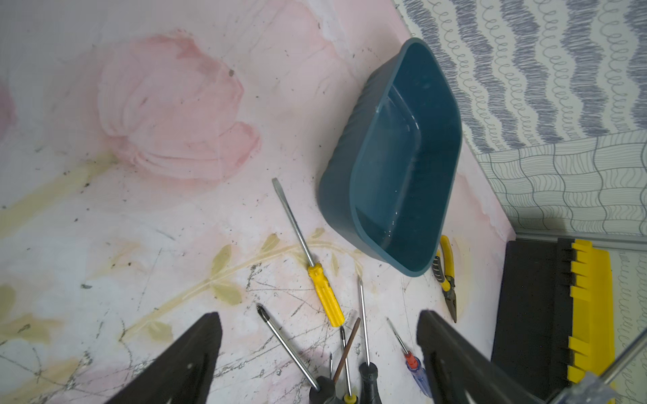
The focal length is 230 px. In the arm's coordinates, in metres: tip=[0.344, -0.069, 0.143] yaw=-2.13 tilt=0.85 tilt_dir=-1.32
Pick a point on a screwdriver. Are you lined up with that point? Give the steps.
Screwdriver: at (315, 271)
Where the gripper would land if it went straight down: (229, 273)
Error right in the picture ≈ 0.081 m
Error up in the picture ≈ -0.006 m
Picture right, in the arm's axes = (cos(yaw), sin(yaw)) = (cos(-2.13), sin(-2.13)) = (-0.531, -0.848)
Picture up, in the arm's axes = (-sin(yaw), cos(yaw)) = (0.848, -0.531)
Move = error right × picture right + error up × picture up = 0.081 × (-0.531, -0.848) + (-0.006) × (0.848, -0.531) = (-0.048, -0.066) m
Target = tip + move = (0.344, -0.069) + (-0.048, -0.066) = (0.296, -0.135) m
Distance to move = √((-0.048)² + (-0.066)²) = 0.082 m
Lined up (within 0.02 m)? 0.082 ≥ 0.02, so no
